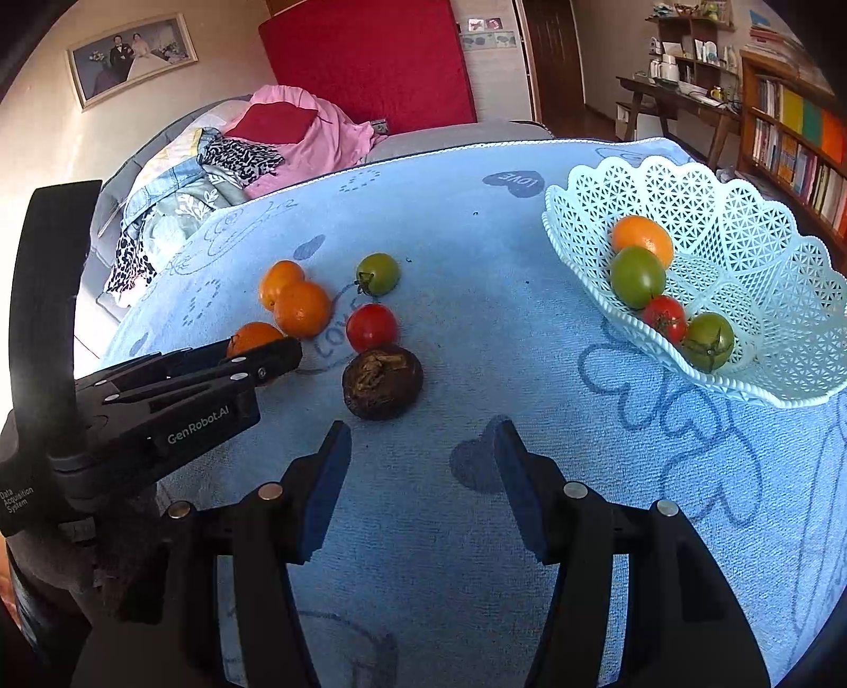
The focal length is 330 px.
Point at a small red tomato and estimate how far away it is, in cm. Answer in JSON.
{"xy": [371, 326], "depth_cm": 17.4}
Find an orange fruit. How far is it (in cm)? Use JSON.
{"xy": [633, 230], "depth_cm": 15.8}
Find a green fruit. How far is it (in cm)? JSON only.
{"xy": [636, 271], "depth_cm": 14.2}
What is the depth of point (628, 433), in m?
0.12
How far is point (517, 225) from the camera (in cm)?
23.7
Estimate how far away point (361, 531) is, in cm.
12.5
